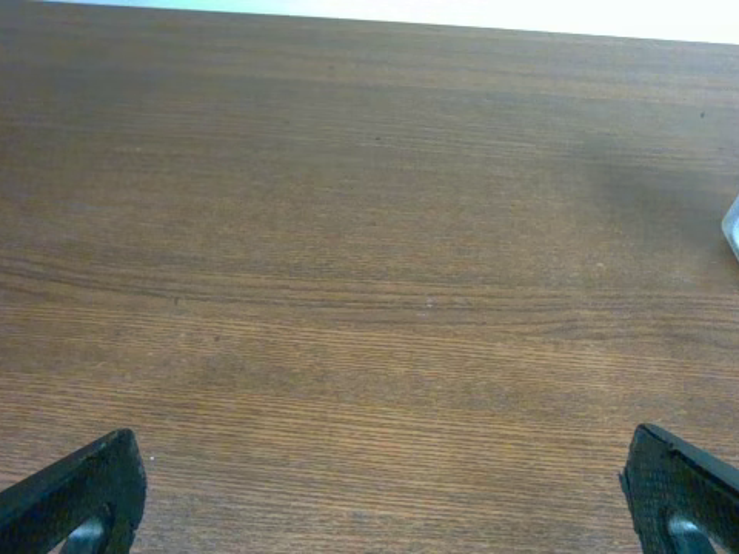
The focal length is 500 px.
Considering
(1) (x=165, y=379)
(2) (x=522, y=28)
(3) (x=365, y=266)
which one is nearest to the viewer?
(1) (x=165, y=379)

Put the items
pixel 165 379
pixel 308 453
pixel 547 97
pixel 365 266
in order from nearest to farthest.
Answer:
pixel 308 453, pixel 165 379, pixel 365 266, pixel 547 97

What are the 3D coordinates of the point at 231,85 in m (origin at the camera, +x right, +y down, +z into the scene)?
(-0.126, -0.176, 0.464)

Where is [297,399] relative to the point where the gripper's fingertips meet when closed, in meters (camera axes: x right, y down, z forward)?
(-0.039, 0.028, 0.159)

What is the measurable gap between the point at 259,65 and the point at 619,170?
0.34 metres

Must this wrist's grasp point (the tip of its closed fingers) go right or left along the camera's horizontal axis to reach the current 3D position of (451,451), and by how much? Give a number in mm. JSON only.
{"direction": "right", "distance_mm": 36}

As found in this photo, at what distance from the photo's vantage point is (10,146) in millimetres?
398

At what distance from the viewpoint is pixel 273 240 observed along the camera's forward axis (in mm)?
329

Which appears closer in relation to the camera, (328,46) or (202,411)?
(202,411)

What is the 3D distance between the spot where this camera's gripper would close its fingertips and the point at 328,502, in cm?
14.3

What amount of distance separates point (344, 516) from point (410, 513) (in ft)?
0.10

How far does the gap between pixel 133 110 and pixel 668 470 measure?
0.47 m

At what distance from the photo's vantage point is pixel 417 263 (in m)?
0.32

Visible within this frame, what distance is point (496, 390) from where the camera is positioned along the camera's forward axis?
0.26 metres

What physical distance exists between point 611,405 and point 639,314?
0.07 meters

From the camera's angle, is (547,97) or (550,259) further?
(547,97)

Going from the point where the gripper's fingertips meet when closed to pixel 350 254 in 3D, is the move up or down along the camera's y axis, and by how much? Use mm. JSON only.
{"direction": "up", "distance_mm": 48}

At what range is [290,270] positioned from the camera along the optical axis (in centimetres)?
31.3

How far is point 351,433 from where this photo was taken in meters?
0.24

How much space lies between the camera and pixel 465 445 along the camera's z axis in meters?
0.24

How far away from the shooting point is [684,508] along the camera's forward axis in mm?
76

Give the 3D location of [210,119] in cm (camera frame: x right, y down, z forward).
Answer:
(-13.4, -13.3, 42.6)

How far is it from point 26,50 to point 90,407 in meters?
0.44

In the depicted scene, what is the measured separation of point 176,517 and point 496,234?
0.24 m

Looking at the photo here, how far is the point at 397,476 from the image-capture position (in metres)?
0.23

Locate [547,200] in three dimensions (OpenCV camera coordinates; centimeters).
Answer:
(13.0, -5.5, 35.9)

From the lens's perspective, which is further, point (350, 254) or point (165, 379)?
point (350, 254)
